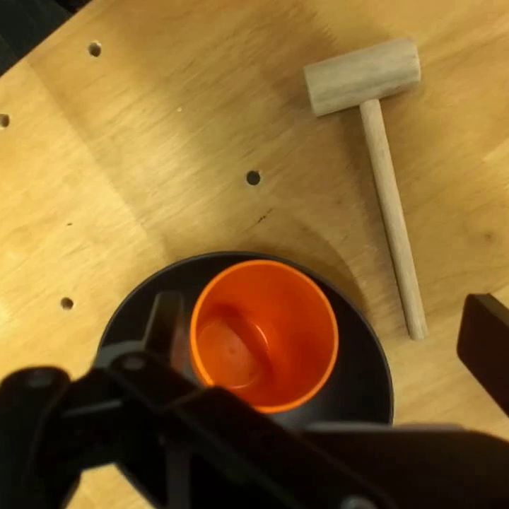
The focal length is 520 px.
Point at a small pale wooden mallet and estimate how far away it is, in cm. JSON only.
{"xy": [350, 80], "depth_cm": 29.2}
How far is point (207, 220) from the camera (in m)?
0.346
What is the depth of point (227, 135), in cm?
33.5
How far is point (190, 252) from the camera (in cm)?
35.1
